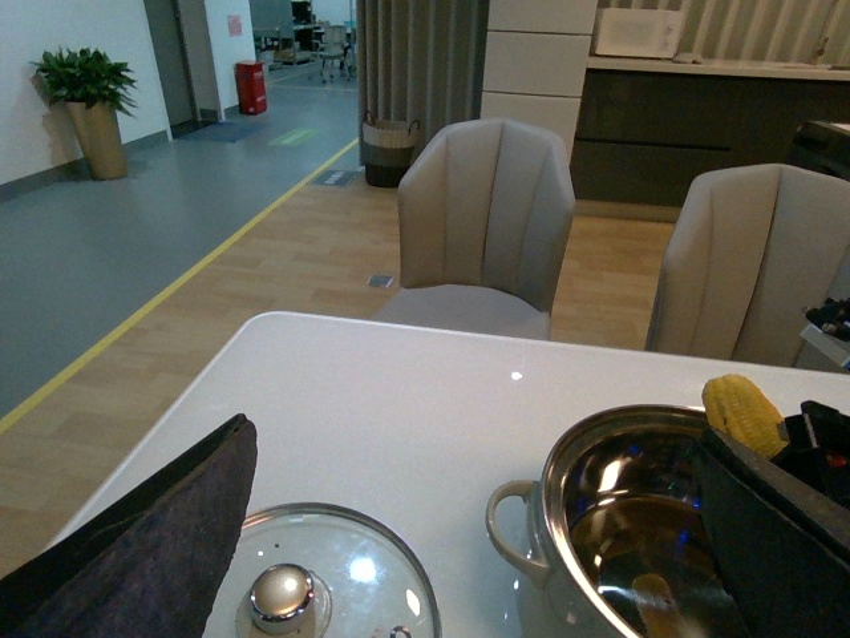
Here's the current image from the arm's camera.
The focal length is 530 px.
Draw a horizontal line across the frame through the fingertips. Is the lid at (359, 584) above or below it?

below

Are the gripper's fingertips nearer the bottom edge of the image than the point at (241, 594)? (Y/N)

N

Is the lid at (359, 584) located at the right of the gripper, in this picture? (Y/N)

N

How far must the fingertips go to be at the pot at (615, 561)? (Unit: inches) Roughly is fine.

15

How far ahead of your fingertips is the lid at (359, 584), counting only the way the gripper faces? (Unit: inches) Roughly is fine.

8

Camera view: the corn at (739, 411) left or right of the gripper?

right

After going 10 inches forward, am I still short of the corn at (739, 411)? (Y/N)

N

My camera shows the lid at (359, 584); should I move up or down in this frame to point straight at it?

down

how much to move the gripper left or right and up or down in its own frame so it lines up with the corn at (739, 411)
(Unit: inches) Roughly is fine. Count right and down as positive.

(8, 6)

